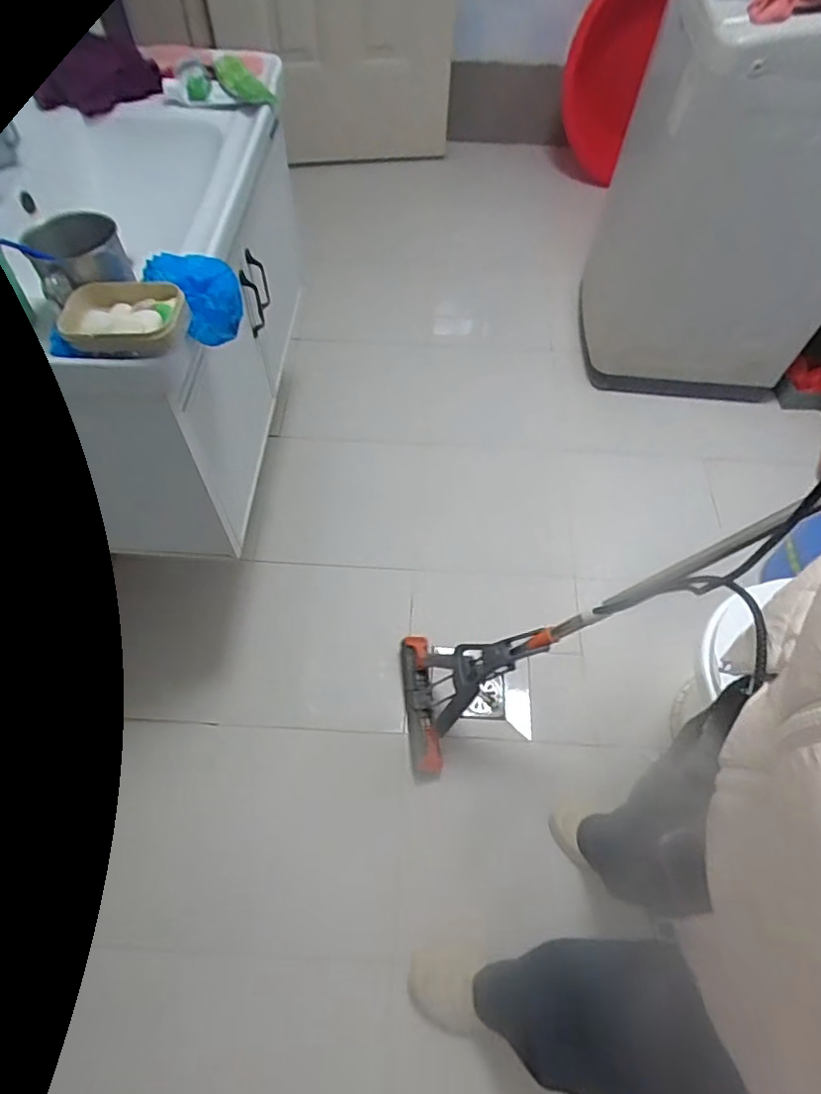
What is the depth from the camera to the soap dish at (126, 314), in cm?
65.3
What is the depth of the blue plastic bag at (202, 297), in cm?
70.5
